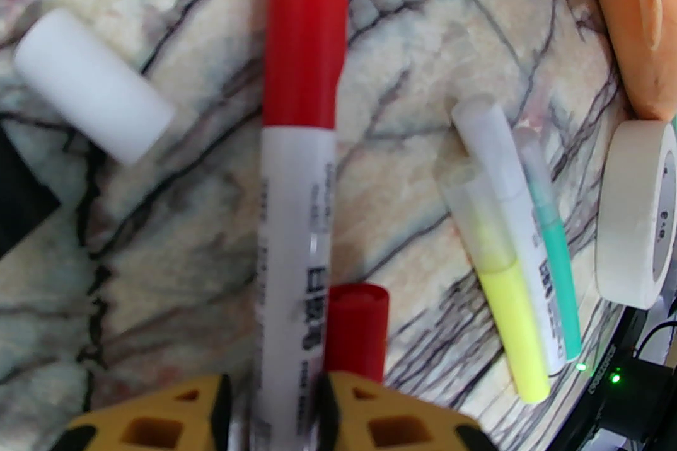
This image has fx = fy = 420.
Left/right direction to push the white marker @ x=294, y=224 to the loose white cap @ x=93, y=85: left.
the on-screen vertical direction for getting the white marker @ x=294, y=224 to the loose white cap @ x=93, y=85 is up
